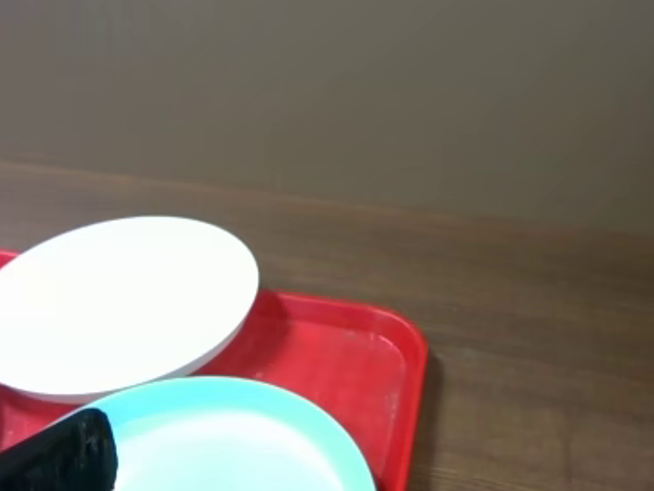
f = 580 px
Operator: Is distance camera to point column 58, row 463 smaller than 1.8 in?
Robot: No.
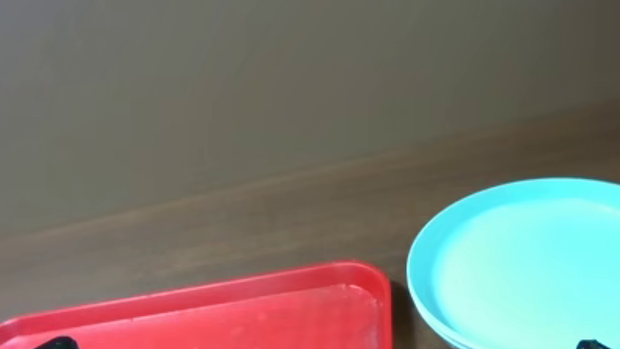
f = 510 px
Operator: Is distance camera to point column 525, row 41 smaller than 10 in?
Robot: No.
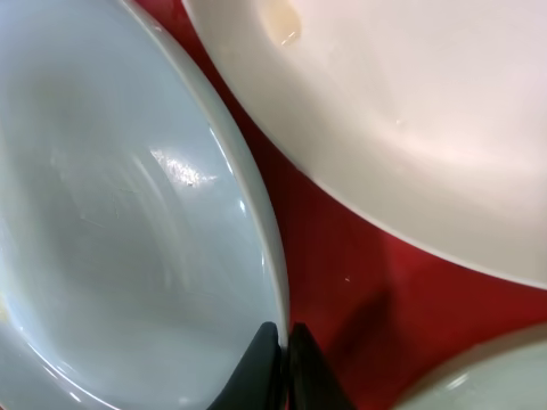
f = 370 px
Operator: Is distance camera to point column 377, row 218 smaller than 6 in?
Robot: Yes.
